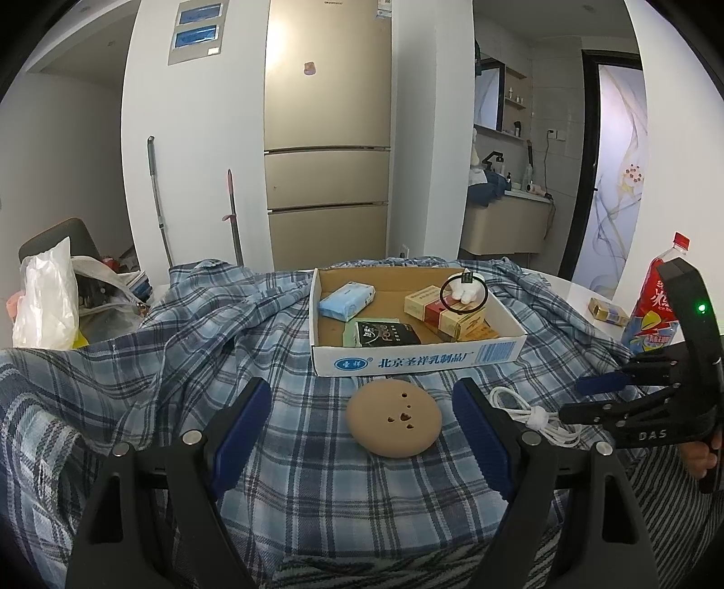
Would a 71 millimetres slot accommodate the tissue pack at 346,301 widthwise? Yes
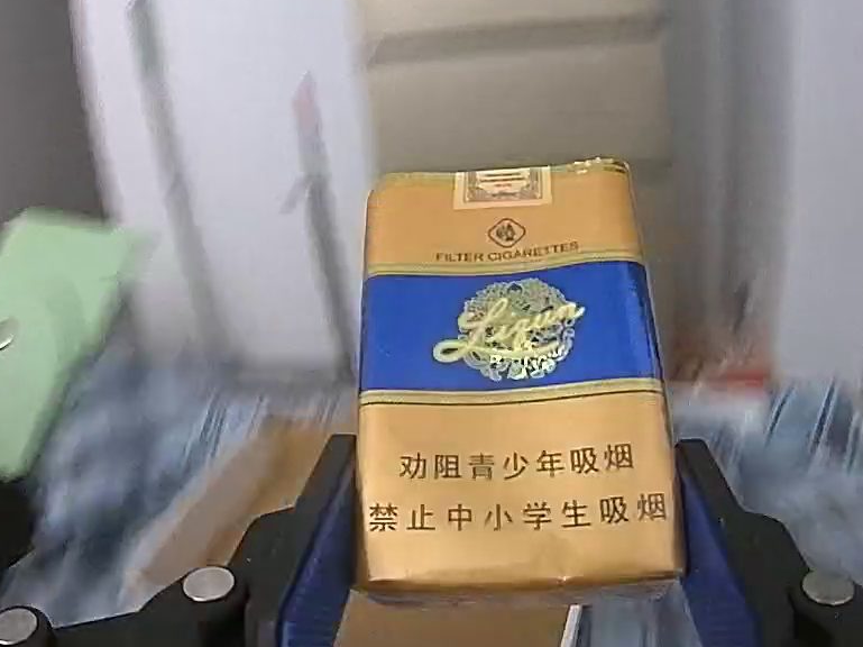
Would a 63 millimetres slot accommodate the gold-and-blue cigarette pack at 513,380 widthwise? Yes
